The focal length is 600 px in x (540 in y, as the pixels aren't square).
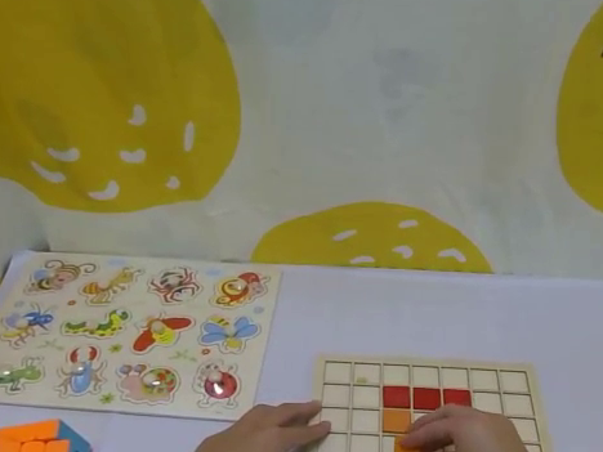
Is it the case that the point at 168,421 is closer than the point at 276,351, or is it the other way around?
the point at 168,421

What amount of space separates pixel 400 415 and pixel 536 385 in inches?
5.60

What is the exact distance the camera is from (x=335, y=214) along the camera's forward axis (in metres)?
0.657

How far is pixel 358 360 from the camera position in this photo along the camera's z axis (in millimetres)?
602

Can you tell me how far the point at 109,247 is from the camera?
0.735 m

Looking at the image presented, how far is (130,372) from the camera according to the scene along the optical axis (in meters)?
0.595

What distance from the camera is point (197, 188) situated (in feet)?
2.143

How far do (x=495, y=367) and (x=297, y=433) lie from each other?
0.222 m

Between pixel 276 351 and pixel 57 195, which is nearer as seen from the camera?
pixel 276 351

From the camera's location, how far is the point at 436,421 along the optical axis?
463mm

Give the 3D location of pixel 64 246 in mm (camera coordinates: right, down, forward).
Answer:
(-289, 29, 752)

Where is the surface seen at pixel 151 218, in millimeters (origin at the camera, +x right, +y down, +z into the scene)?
(-169, -8, 698)

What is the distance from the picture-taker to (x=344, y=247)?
689 millimetres

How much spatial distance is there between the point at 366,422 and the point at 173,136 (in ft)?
1.170

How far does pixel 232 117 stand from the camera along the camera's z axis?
0.585m

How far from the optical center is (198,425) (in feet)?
1.833

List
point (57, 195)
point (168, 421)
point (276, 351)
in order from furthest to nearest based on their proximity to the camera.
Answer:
point (57, 195), point (276, 351), point (168, 421)

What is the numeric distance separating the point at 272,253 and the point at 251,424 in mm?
272

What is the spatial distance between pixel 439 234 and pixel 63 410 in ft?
1.424

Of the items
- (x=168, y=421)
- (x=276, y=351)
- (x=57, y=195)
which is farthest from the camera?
(x=57, y=195)

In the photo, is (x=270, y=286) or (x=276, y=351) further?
(x=270, y=286)

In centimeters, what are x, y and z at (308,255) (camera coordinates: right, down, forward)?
(0.8, 3.9, 70.4)

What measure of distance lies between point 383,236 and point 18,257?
17.28 inches
